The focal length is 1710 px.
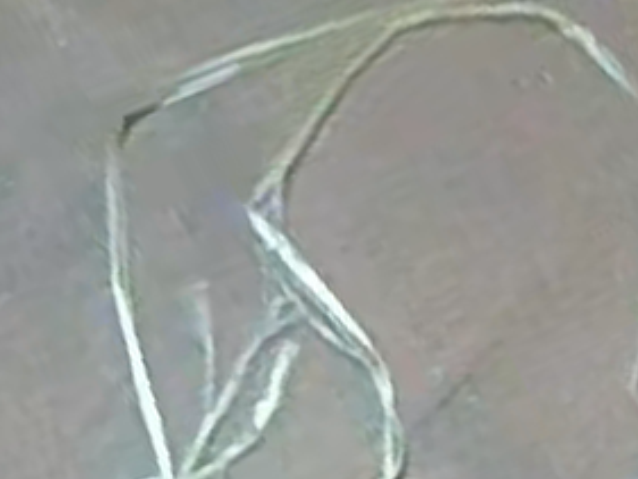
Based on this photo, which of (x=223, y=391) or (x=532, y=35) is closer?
(x=223, y=391)

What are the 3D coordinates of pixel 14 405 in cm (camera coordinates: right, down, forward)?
(-18.8, 10.3, 107.8)

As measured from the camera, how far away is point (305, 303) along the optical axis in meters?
1.07

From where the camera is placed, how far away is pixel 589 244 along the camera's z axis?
42.03 inches

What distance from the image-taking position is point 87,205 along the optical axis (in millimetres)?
1106

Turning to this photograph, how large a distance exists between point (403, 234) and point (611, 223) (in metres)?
0.13

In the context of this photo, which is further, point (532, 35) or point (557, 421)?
point (532, 35)

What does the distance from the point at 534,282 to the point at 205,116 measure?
0.789 ft

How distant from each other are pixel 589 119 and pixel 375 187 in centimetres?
14.9

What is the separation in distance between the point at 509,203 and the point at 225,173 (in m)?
0.18

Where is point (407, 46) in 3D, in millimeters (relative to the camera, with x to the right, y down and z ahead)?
(60, -129, 1151)

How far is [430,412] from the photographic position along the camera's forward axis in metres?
1.04

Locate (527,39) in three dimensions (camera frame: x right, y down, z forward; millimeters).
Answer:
(141, -135, 1157)

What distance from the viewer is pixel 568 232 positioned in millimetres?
1075

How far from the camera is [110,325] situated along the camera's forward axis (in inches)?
42.40

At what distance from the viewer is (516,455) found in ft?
3.33

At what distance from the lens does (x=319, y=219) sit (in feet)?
3.58

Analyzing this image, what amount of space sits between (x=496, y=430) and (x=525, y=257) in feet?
0.38

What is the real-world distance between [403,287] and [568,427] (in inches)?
5.51

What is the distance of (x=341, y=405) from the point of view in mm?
1044
